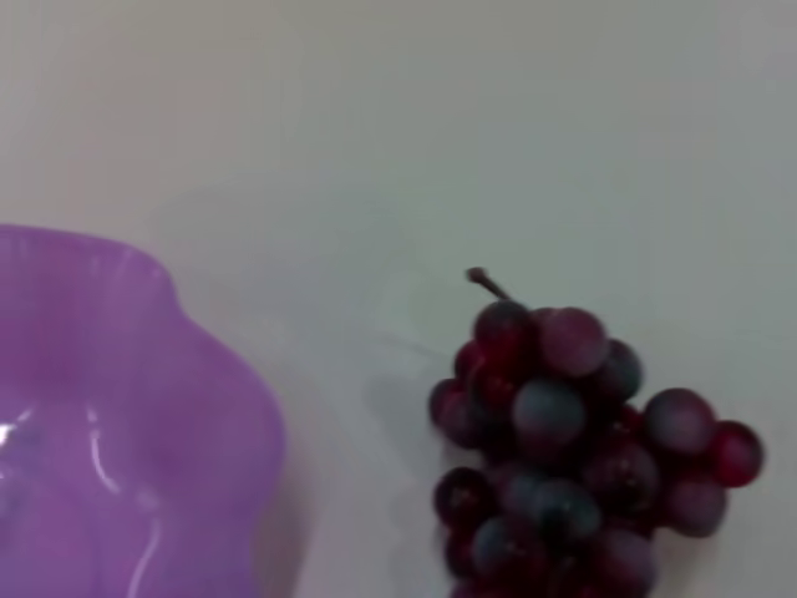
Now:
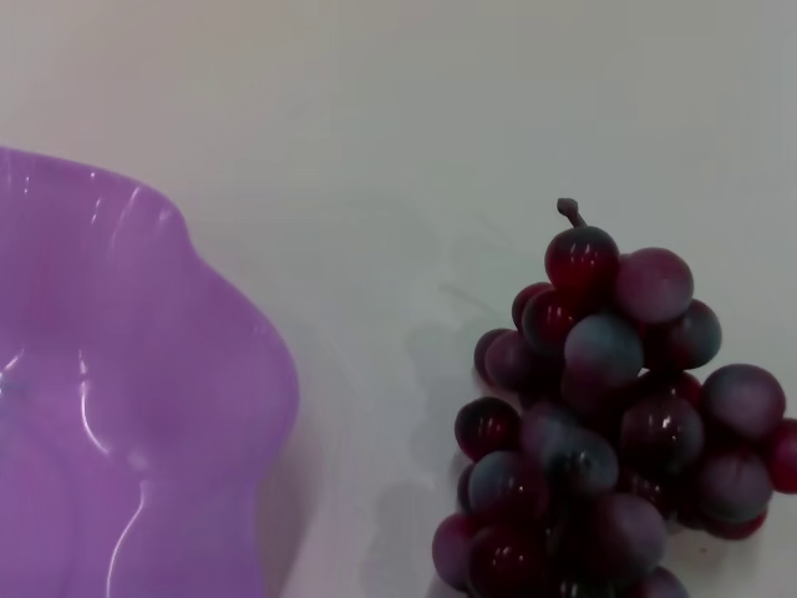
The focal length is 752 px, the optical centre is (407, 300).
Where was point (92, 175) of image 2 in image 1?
[84, 241]
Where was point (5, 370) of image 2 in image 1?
[18, 422]
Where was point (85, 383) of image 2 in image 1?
[95, 430]
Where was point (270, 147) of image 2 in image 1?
[249, 186]
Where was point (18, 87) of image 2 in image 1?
[6, 143]
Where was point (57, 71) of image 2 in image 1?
[42, 123]
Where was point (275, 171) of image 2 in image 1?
[255, 209]
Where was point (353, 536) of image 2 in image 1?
[345, 555]
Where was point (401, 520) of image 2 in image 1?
[388, 537]
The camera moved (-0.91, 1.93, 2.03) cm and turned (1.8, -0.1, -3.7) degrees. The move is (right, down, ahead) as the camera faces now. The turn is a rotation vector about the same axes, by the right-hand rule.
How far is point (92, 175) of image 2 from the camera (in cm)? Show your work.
In image 1: (84, 241)
Lens distortion: small
Corrected for the turn = (84, 241) rotated by (-1.8, 0.1, 3.7) degrees = (90, 244)
Disparity in y = 244 − 175 = 69 px
Pixels from centre = 244 − 300 = -56 px
Depth = (focal length × move down − pixels from centre × move ahead) ÷ disparity = (752 × 1.93 − (-56) × 2.03) ÷ 69 = (1451.36 − (-113.68)) ÷ 69 = 1565.04 ÷ 69 = 22.7 cm
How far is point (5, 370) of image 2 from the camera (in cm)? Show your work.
In image 1: (18, 422)
Lens distortion: small
Corrected for the turn = (18, 422) rotated by (-1.8, 0.1, 3.7) degrees = (10, 421)
Disparity in y = 421 − 370 = 51 px
Pixels from centre = 421 − 300 = 121 px
Depth = (focal length × move down − pixels from centre × move ahead) ÷ disparity = (752 × 1.93 − 121 × 2.03) ÷ 51 = (1451.36 − 245.63) ÷ 51 = 1205.73 ÷ 51 = 23.6 cm
